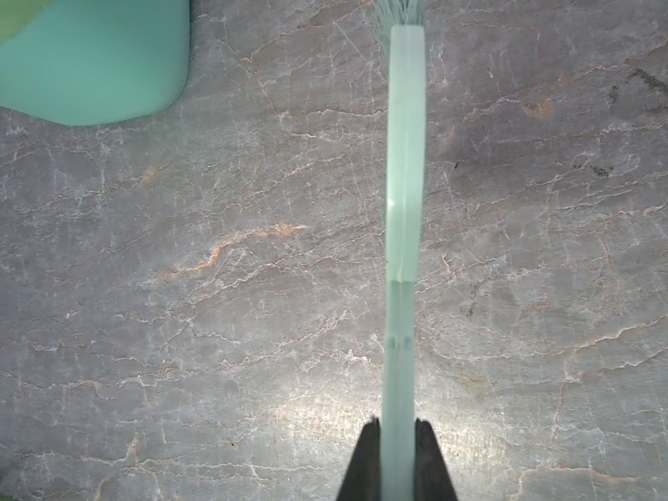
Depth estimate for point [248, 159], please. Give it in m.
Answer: 0.350 metres
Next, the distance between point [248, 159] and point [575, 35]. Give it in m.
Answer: 0.301 metres
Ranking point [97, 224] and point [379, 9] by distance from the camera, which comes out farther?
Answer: point [97, 224]
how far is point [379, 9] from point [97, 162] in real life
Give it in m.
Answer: 0.337 metres
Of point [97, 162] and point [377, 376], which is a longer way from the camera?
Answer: point [97, 162]
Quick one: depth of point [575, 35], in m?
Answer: 0.239 metres
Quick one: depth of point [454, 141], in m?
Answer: 0.273 metres
